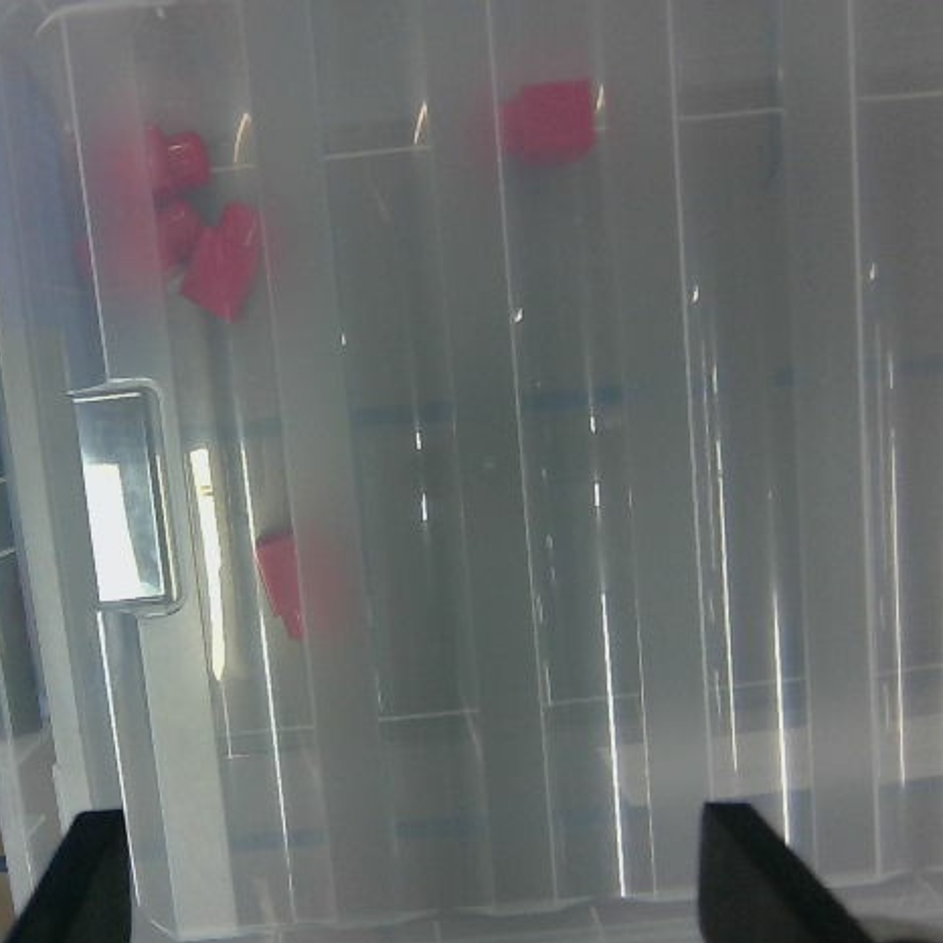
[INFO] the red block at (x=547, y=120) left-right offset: 5.6cm right
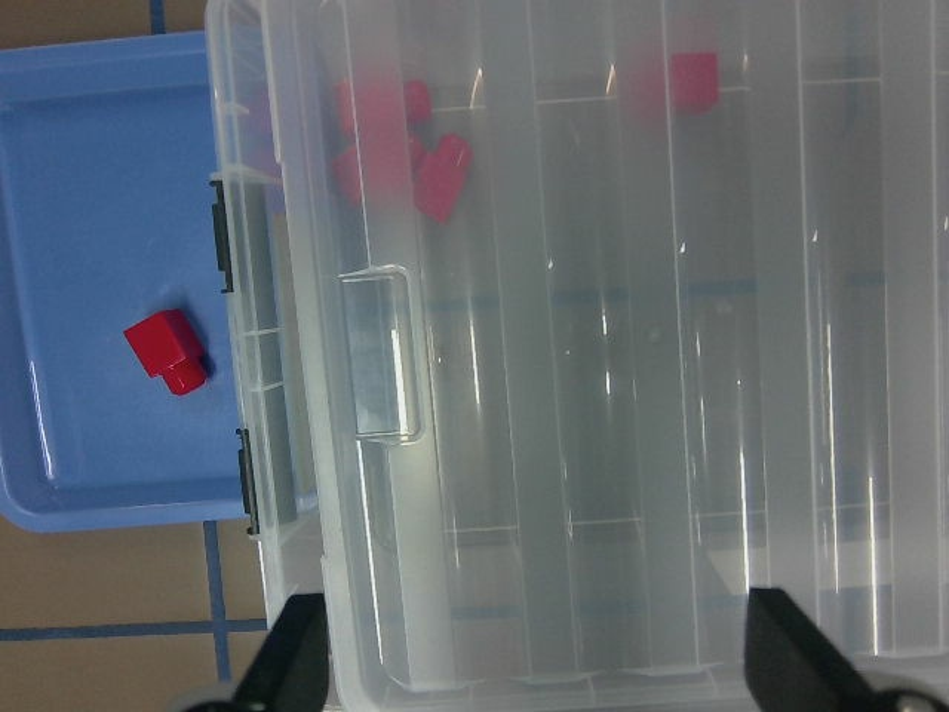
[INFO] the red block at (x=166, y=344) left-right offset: 22.8cm left
